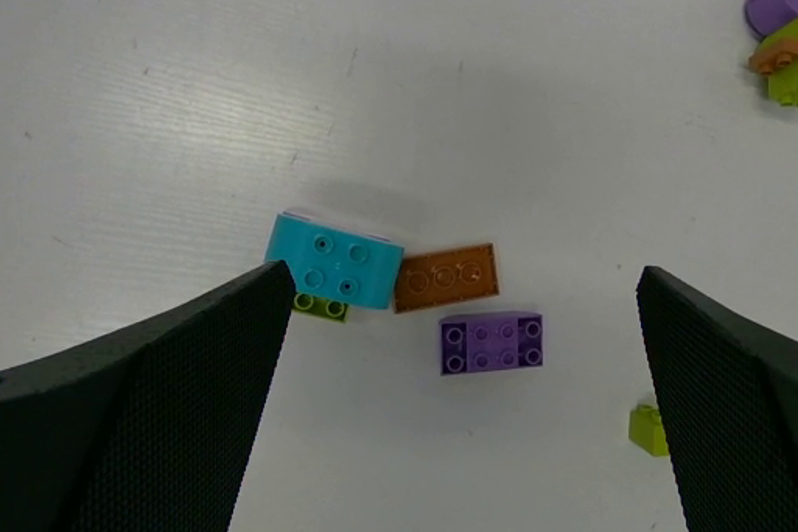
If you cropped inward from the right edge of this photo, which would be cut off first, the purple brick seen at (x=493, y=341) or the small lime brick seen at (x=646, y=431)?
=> The small lime brick
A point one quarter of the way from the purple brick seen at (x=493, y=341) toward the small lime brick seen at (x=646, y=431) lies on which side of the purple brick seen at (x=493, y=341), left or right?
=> Right
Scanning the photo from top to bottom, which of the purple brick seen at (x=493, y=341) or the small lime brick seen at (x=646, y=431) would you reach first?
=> The purple brick
